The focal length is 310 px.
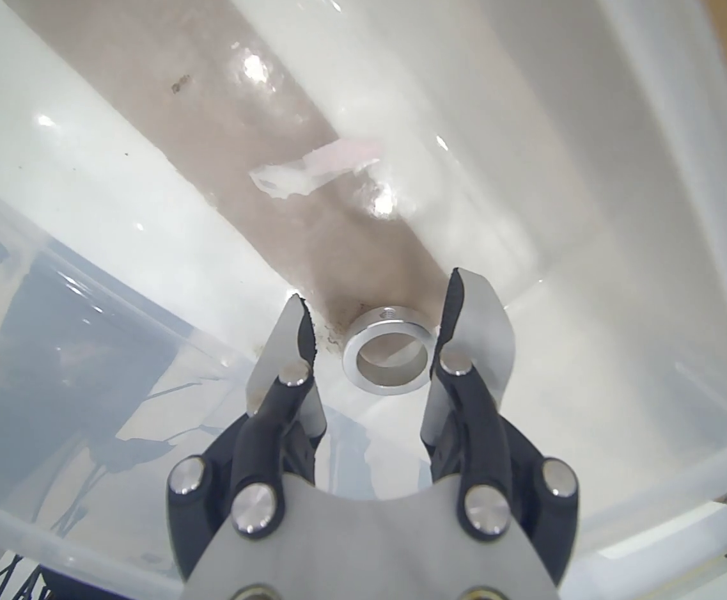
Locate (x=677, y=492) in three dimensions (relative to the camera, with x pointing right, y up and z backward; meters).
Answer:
(0.300, -0.185, -0.255)

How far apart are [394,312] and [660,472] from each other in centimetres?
29.3

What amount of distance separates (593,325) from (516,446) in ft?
0.408

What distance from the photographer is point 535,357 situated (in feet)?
0.557

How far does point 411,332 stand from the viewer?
5.79 inches

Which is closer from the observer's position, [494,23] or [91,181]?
[494,23]

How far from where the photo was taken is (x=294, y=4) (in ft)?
0.314

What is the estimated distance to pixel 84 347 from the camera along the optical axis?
0.550 feet

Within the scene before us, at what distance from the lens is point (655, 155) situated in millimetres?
115

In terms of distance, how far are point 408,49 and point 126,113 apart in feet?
0.348

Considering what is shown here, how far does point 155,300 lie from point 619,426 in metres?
0.303

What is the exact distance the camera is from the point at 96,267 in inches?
5.67

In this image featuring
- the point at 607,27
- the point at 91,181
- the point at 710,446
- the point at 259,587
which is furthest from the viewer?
the point at 710,446

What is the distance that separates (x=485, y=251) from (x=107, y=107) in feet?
0.532

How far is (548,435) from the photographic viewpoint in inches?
8.10

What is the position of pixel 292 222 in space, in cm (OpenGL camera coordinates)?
(-3.0, 3.3, -13.2)

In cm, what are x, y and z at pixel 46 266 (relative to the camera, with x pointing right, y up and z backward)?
(-15.3, 1.6, -14.4)

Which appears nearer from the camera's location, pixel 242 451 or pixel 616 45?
pixel 242 451

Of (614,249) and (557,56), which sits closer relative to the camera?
(557,56)

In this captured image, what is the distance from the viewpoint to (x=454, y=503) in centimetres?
5.8

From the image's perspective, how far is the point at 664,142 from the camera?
0.112 m

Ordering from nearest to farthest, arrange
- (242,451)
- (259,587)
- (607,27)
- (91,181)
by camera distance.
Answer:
(259,587)
(242,451)
(607,27)
(91,181)

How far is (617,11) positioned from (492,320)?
0.381 feet
